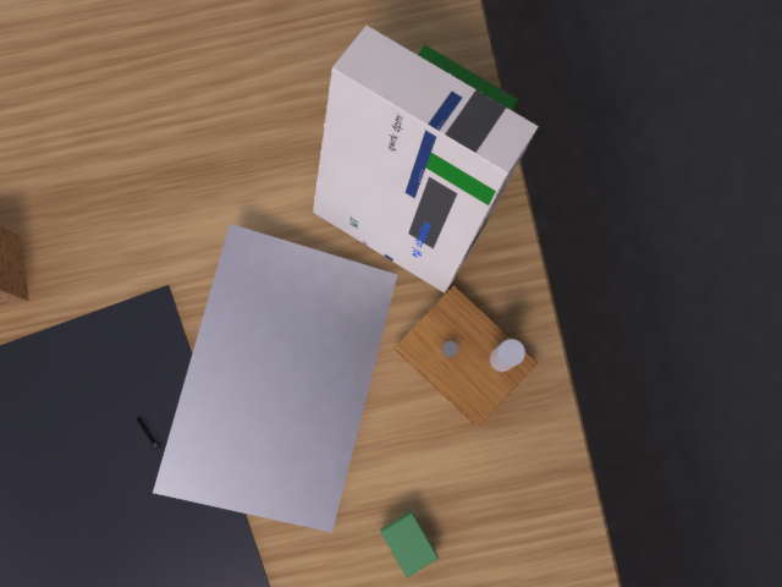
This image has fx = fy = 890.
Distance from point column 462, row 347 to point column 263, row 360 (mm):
115
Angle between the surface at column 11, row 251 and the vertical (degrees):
0
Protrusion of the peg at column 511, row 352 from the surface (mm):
42
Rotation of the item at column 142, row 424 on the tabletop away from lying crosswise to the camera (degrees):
55
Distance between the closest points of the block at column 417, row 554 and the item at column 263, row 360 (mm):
26
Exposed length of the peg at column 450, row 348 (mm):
10
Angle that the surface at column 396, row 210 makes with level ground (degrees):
75
